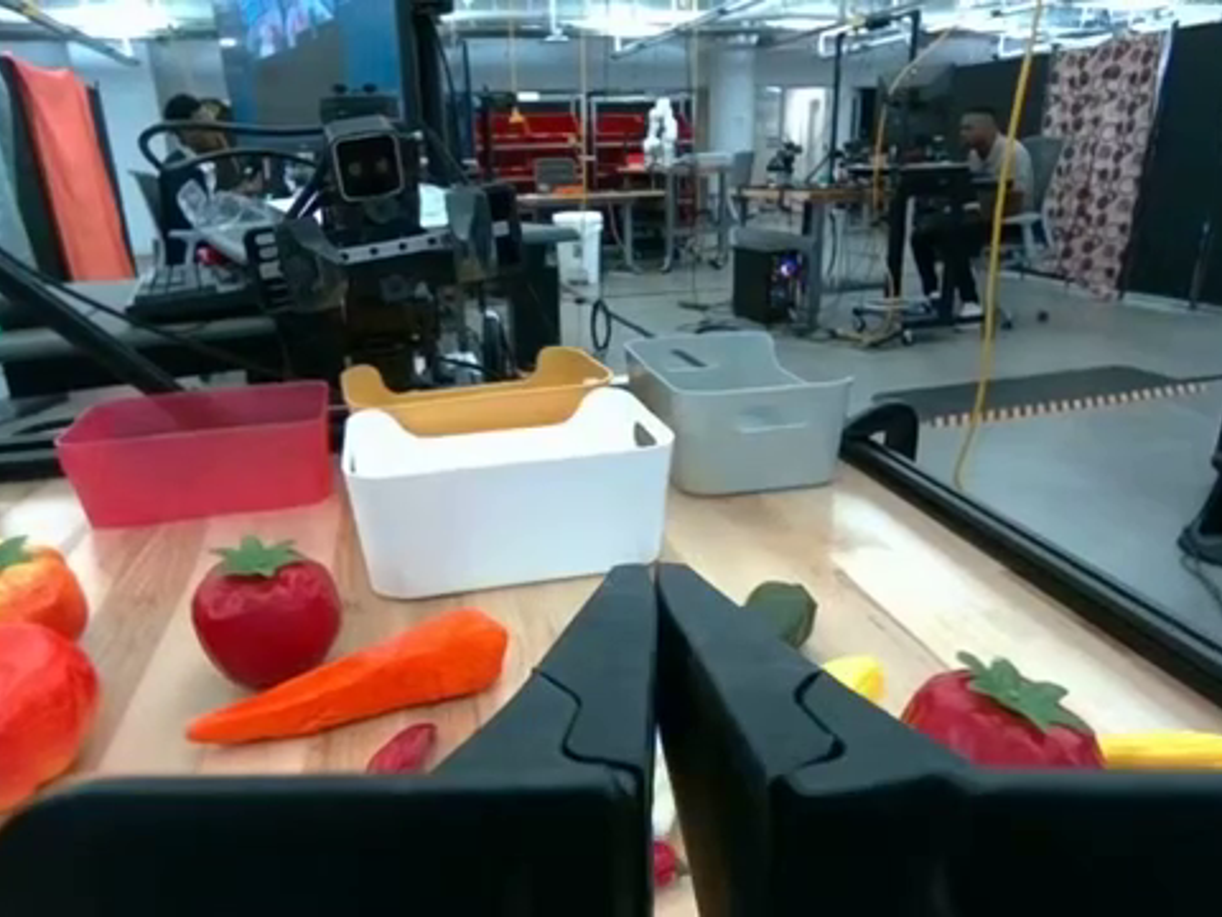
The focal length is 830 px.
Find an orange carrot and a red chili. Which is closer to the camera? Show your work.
Orange carrot: at (428, 666), depth ≈ 38.0 cm
Red chili: at (400, 755), depth ≈ 33.8 cm
Depths: 33.8 < 38.0
Closer: red chili
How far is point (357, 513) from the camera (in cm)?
45.4
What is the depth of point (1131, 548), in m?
2.389
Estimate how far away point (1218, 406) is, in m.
3.560
